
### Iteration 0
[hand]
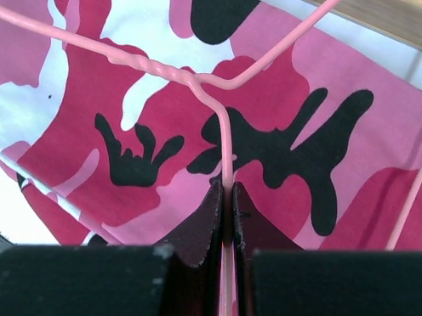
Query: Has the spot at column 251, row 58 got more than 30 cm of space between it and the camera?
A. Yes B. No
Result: B. No
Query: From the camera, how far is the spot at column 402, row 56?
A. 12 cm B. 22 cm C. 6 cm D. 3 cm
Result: B. 22 cm
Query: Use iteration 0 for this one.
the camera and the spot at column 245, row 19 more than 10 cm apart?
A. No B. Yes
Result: B. Yes
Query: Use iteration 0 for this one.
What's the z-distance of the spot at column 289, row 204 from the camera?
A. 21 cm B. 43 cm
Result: A. 21 cm

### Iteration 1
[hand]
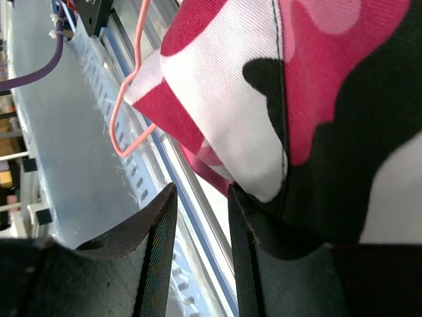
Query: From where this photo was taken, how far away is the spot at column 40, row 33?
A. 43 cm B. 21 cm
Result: A. 43 cm
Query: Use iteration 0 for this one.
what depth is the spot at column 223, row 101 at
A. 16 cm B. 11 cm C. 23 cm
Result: C. 23 cm
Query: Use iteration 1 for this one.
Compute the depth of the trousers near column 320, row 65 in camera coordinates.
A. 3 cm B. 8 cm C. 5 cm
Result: B. 8 cm
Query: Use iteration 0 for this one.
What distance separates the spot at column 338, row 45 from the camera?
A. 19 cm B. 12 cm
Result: A. 19 cm
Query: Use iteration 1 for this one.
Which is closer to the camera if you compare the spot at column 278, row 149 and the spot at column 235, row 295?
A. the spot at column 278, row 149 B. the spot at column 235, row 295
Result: A. the spot at column 278, row 149
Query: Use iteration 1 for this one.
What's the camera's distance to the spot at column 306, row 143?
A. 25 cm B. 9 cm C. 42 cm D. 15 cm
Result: B. 9 cm
